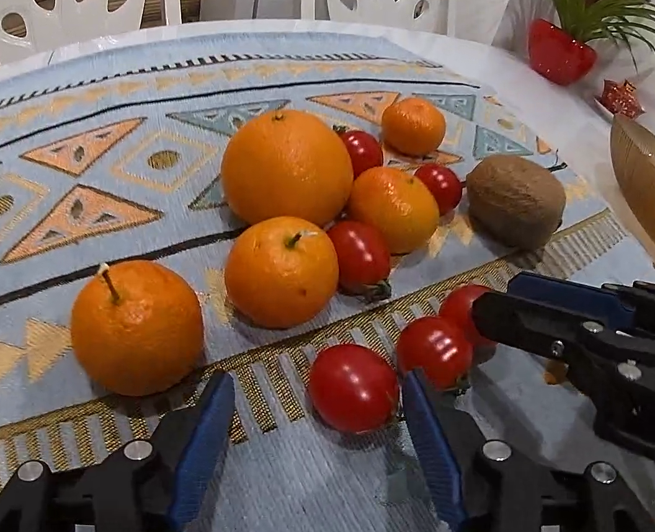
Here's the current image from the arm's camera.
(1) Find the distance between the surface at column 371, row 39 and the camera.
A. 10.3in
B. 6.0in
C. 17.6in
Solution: C.
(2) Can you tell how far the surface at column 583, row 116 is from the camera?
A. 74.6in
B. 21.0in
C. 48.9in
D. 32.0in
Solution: B.
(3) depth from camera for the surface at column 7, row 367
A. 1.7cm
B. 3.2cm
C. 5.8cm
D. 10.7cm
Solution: D.
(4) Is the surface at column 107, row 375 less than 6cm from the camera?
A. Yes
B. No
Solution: B.
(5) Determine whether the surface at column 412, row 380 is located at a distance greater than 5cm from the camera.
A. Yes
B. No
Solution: A.
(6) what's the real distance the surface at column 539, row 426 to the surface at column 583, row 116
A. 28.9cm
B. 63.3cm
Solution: B.
